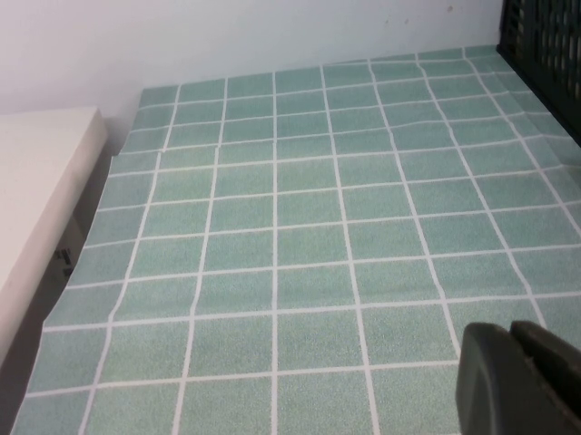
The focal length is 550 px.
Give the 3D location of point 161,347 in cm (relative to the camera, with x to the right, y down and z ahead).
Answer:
(-7.6, 7.2, 32.4)

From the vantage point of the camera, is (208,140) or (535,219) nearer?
(535,219)

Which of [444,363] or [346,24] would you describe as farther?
[346,24]

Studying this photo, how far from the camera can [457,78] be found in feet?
1.812

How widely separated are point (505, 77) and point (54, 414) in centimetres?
48.4

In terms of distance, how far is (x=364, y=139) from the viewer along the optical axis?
18.93 inches

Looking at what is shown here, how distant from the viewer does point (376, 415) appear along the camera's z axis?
277 millimetres

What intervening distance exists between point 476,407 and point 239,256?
0.283 metres

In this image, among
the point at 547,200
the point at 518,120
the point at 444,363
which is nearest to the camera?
the point at 444,363

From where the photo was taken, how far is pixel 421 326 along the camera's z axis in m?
0.317

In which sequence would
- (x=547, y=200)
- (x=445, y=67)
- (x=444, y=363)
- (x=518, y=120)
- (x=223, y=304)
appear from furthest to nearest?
(x=445, y=67) > (x=518, y=120) > (x=547, y=200) > (x=223, y=304) > (x=444, y=363)

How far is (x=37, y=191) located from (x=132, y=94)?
7.57 inches

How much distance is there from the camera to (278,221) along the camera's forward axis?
404 millimetres

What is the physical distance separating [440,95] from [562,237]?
215 mm

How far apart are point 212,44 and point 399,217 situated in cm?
30.7

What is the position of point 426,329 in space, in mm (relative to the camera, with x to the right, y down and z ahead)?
(77, 60, 315)

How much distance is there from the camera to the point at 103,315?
34.7 cm

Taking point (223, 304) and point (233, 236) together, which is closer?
point (223, 304)

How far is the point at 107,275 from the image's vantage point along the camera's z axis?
14.81 inches

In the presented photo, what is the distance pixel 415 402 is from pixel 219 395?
0.334 feet

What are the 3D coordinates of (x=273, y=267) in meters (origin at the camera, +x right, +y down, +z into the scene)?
(-0.012, 0.029, 0.366)

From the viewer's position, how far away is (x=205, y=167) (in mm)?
470

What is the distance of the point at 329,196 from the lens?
1.384 feet
